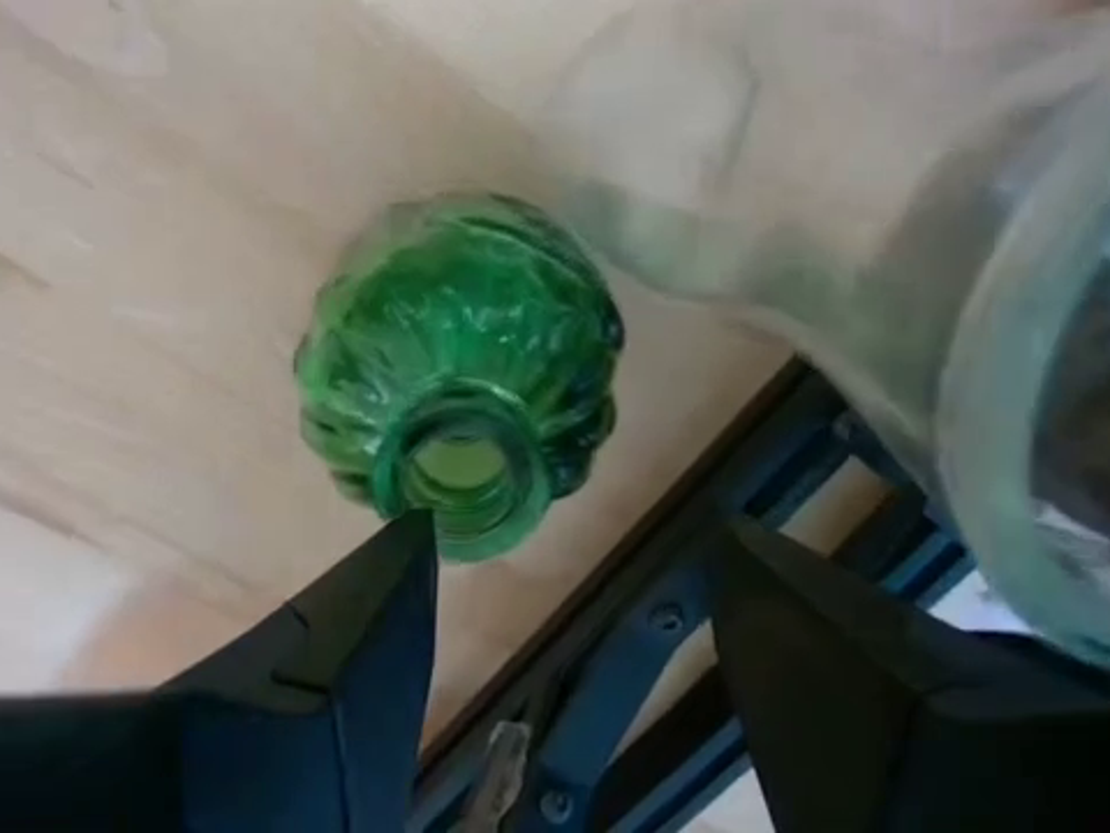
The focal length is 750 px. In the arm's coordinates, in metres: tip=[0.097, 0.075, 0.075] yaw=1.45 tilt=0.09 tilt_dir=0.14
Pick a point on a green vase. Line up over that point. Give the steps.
Green vase: pixel (461, 345)
Going straight down, the gripper lands at: (571, 459)
Gap right in the image ≈ -0.019 m
Gap up in the image ≈ 0.021 m
Image right, in the arm's axes = (cos(yaw), sin(yaw)) = (cos(1.45), sin(1.45)) = (0.121, 0.993)
Image up, in the arm's axes = (-sin(yaw), cos(yaw)) = (-0.993, 0.121)
Move = gap right × image right + gap up × image up = -0.019 × (0.121, 0.993) + 0.021 × (-0.993, 0.121) = (-0.023, -0.016) m
New position = tip + move = (0.097, 0.075) + (-0.023, -0.016) = (0.074, 0.059) m
Distance to move = √((-0.023)² + (-0.016)²) = 0.028 m
Lined up already (within 0.02 m)? 0.028 ≥ 0.02, so no
